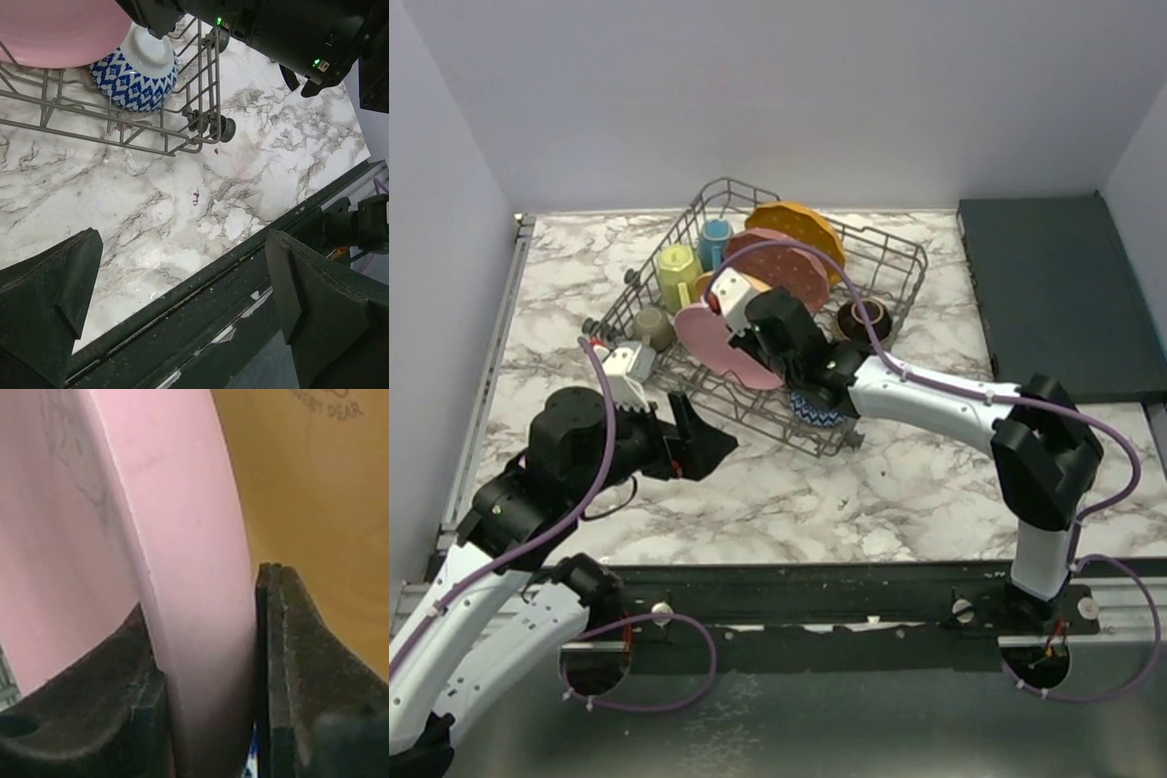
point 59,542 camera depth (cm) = 23
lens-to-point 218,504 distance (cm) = 10
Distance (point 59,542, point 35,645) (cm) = 4
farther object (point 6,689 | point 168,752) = point 6,689
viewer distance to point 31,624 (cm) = 25
